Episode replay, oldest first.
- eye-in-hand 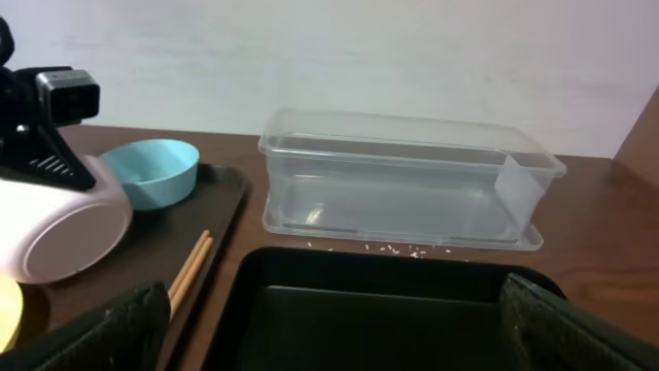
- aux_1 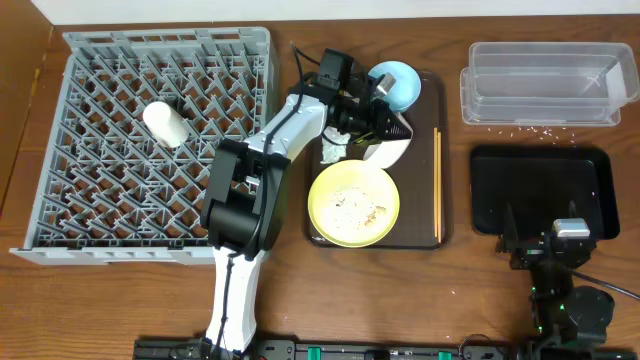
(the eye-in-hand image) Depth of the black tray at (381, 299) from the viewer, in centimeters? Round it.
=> 31
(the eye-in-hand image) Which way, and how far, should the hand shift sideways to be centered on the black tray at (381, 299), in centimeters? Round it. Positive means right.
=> +5
